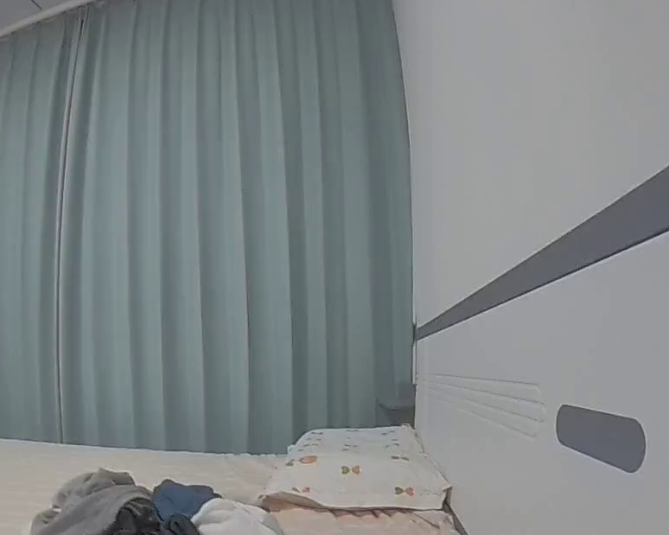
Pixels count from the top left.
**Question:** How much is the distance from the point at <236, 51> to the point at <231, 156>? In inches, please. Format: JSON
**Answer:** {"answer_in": 23.1}

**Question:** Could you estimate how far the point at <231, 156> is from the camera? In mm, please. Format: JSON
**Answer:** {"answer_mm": 2107}

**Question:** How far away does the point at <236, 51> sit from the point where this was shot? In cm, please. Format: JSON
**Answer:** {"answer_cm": 223.1}

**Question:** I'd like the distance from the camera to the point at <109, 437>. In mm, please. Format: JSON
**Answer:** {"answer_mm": 1850}

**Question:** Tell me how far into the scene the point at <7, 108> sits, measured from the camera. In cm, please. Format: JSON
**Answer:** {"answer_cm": 229.2}

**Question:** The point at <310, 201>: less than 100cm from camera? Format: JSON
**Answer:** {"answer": false}

